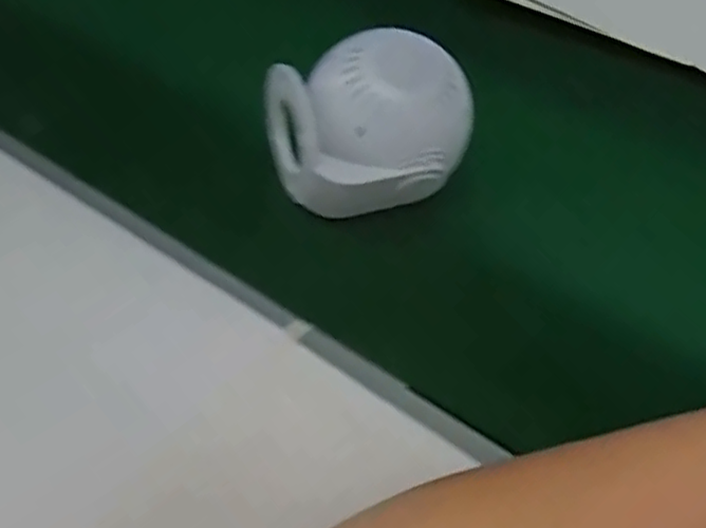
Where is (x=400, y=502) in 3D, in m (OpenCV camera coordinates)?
(0.017, 0.085, 0.254)

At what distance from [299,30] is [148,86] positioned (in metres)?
0.177

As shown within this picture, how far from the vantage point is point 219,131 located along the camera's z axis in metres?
0.846

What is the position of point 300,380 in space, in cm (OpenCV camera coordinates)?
(-2.9, 6.5, 39.5)

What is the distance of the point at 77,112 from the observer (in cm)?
70.8

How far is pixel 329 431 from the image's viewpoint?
1.291 feet

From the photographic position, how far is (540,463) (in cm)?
26.7

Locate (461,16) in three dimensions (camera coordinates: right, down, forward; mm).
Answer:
(94, -214, 617)

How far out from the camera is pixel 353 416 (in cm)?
39.3

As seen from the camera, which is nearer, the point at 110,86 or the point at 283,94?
the point at 283,94

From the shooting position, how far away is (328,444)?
15.44 inches

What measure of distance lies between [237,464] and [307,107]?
0.211 m

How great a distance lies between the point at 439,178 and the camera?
453mm

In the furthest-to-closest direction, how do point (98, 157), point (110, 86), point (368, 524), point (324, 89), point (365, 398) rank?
point (98, 157) > point (110, 86) > point (324, 89) > point (365, 398) > point (368, 524)

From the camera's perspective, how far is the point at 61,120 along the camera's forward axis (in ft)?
2.350

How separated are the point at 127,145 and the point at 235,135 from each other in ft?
0.440

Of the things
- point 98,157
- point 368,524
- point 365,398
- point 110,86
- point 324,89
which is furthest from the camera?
point 98,157

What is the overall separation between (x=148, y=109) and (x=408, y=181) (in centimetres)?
41.8

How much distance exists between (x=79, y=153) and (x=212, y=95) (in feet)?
0.523

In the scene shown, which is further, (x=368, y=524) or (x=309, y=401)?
(x=309, y=401)

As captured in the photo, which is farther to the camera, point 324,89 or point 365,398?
point 324,89

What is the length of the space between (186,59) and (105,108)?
0.318 ft

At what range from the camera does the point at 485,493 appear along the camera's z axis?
0.251 metres
